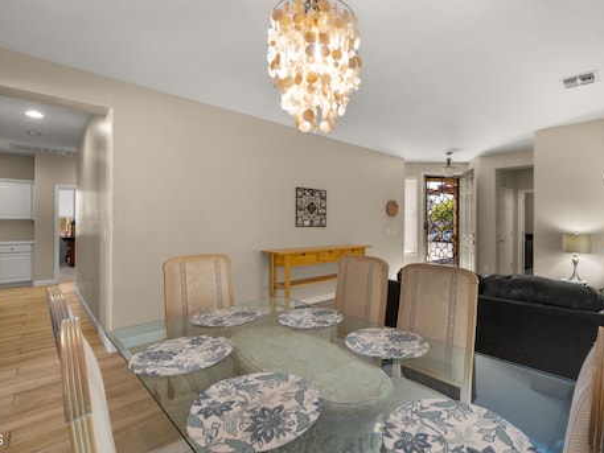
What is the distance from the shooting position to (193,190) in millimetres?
3732

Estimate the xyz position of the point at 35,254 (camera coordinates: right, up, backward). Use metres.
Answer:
(-4.79, -0.51, -6.85)

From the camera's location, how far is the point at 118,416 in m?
2.27

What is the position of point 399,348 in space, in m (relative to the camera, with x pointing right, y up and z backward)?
(0.46, -0.56, -1.47)

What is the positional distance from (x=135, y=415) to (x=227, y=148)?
106 inches

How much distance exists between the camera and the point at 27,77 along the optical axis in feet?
9.49

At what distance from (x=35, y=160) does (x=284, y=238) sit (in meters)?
5.38

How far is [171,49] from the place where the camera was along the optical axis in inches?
103

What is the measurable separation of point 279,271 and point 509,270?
467 cm

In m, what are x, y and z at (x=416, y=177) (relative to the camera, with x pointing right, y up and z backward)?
(2.46, 1.03, -6.73)

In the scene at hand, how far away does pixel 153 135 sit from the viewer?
11.4 ft

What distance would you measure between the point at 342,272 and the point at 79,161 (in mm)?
4963

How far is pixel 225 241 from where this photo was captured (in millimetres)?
3978

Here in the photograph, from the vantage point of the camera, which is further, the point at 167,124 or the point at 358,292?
the point at 167,124

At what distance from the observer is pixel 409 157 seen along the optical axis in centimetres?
624

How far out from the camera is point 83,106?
318 centimetres

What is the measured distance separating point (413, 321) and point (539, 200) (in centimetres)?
373

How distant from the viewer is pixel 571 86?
2756mm

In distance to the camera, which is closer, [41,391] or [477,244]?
[41,391]

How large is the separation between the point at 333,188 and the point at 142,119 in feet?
8.73

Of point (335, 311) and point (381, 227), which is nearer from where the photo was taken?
point (335, 311)

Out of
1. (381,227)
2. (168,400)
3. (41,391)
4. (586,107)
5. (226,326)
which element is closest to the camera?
(168,400)

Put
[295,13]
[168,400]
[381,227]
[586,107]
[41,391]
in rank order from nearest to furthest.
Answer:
[168,400]
[295,13]
[41,391]
[586,107]
[381,227]
